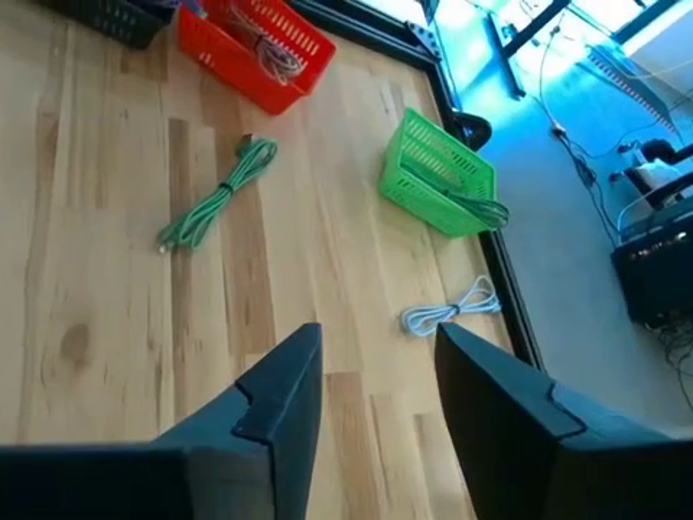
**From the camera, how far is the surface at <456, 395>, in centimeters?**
About 9.0 cm.

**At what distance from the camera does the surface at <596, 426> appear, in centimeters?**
About 6.1 cm.

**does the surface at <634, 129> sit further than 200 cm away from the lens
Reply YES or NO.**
YES.

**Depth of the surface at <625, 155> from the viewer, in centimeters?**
About 351.2 cm.

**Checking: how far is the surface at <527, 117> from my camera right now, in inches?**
About 117.8 in.

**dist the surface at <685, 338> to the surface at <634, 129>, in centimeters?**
About 204.3 cm.

